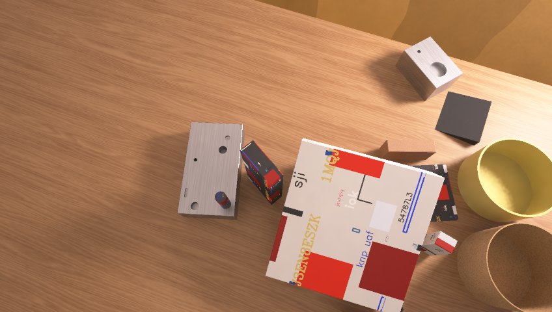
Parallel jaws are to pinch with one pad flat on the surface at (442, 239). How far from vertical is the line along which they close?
Roughly 0 degrees
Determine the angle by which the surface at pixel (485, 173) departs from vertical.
Roughly 90 degrees
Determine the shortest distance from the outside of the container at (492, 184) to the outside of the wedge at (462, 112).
Roughly 0.4 inches
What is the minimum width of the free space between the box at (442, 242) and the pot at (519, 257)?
Roughly 1.2 inches
